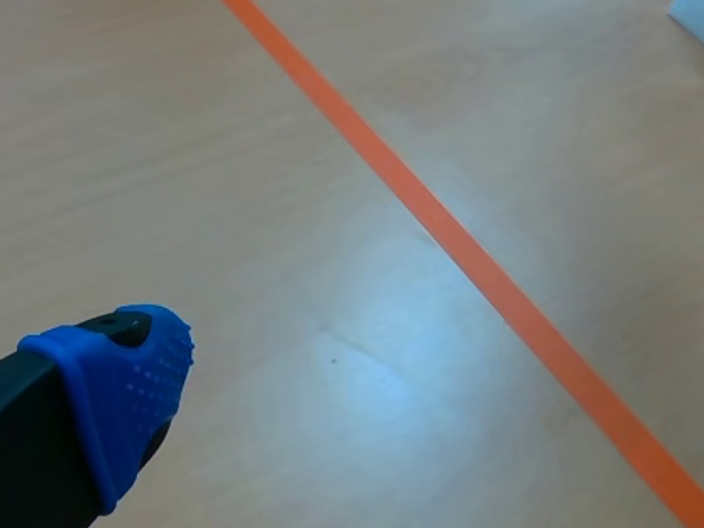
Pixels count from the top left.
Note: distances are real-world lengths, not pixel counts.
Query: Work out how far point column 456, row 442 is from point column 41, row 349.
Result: approx. 9.9 in
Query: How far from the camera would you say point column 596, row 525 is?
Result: approx. 11.2 in
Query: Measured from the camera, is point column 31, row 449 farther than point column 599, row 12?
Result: no
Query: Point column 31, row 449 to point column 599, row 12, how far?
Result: approx. 22.2 in
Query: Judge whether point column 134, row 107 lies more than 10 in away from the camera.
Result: yes
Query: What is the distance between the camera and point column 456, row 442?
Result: approx. 12.2 in
